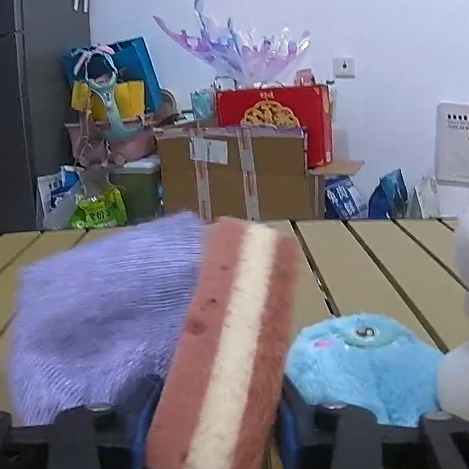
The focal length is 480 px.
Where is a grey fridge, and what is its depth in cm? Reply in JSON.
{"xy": [14, 63], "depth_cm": 180.4}
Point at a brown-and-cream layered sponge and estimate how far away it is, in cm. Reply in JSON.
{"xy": [230, 346], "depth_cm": 12.8}
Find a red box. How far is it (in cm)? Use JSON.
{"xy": [275, 121], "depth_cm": 159.0}
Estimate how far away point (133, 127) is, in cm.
197.2
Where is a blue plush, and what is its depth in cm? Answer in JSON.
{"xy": [362, 372], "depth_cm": 19.9}
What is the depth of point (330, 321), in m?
0.239
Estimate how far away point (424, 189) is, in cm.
171.2
